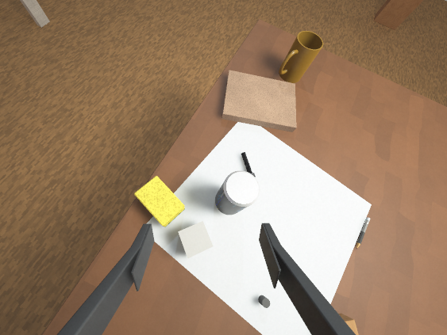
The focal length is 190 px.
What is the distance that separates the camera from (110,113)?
1418 mm

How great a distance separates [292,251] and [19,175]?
1.656m

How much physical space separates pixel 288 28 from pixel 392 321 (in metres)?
2.593

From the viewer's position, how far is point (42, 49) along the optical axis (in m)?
1.526

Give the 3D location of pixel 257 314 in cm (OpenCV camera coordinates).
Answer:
(6.4, 29.1, 36.6)

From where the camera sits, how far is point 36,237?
1.039 metres

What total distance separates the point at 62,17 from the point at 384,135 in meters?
2.588

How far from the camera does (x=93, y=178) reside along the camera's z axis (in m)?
1.222

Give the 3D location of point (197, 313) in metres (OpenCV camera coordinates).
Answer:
(-0.052, 0.281, 0.348)

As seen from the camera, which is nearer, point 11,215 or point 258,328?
point 258,328

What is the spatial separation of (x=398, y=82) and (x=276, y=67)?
7.714 ft

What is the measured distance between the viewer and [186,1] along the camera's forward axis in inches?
81.26

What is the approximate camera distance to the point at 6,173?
1133 millimetres

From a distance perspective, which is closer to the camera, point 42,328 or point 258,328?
point 258,328

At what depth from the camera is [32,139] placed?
4.071 feet

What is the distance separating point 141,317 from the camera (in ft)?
1.082
